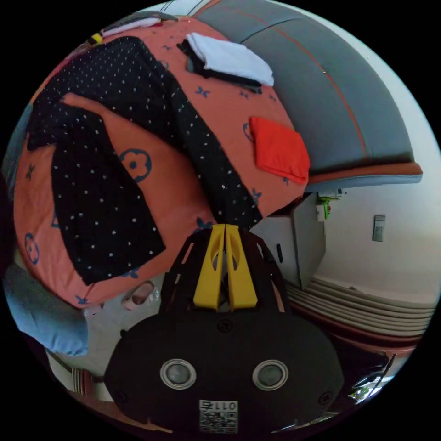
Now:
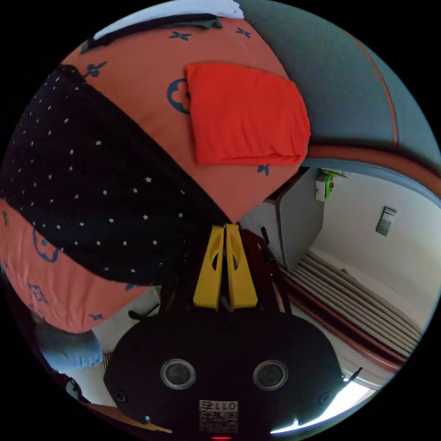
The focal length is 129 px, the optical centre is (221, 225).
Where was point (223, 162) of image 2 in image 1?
[268, 171]
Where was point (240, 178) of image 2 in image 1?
[274, 183]
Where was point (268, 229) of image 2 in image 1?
[283, 247]
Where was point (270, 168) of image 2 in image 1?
[289, 182]
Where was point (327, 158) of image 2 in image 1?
[322, 182]
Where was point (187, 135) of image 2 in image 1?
[252, 152]
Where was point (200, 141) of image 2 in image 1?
[260, 156]
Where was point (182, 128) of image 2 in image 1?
[250, 148]
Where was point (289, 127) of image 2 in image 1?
[297, 159]
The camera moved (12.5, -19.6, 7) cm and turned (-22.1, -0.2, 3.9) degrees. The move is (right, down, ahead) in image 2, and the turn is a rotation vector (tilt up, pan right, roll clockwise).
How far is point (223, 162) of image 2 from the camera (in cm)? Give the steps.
Match in image 1: (268, 171)
Lens distortion: too large to triangulate
Depth by eye: about 20.3 cm
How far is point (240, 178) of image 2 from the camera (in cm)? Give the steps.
Match in image 1: (274, 183)
Lens distortion: too large to triangulate
Depth by eye: about 23.9 cm
